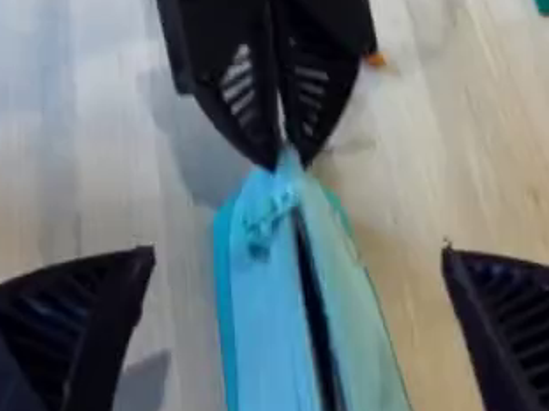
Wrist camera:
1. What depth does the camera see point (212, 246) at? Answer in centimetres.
Roughly 36.9 cm from the viewpoint.
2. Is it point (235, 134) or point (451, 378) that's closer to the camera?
Pretty sure it's point (235, 134).
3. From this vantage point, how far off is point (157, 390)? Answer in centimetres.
Point (157, 390) sits about 34.0 cm away.
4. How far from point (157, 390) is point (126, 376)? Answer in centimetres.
Just about 1.8 cm.
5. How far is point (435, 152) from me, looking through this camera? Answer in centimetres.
Point (435, 152) sits about 41.6 cm away.
